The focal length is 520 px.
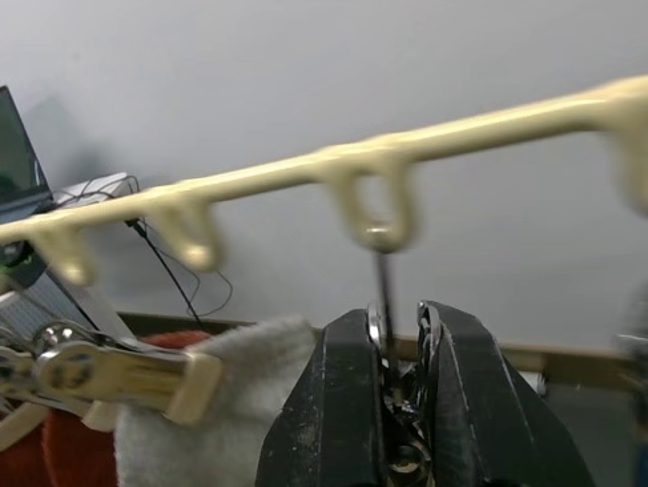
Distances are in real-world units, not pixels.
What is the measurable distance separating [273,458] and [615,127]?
0.075 meters

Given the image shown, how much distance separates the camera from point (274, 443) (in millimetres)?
68

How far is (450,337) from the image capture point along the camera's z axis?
8.0 centimetres

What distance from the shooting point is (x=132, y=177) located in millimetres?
1014

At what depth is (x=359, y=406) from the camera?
0.219ft

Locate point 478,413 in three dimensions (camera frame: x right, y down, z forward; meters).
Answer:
(0.020, 0.022, 0.065)

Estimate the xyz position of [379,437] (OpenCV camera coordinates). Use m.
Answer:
(0.007, 0.024, 0.063)

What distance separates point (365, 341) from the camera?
0.080 metres

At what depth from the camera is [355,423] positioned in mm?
64

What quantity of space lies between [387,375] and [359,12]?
787 millimetres

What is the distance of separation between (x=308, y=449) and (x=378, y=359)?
1.8 cm

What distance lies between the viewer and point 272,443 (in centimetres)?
6.8

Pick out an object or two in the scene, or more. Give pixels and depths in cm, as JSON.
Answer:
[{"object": "metal clip", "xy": [395, 395], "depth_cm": 8.5}]

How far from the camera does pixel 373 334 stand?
0.270 feet

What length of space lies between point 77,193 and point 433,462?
1.058 m
